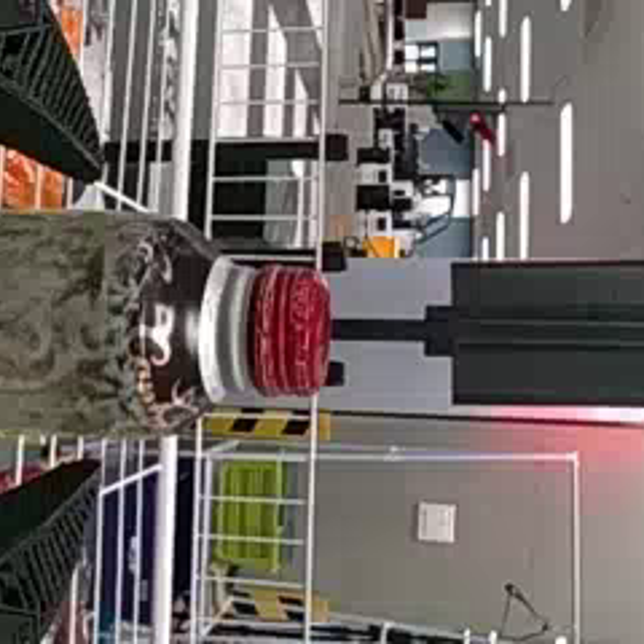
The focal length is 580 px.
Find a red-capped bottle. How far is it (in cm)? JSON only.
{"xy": [30, 320], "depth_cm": 13.9}
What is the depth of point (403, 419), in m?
1.970
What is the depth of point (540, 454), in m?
1.834
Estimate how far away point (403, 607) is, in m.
1.916
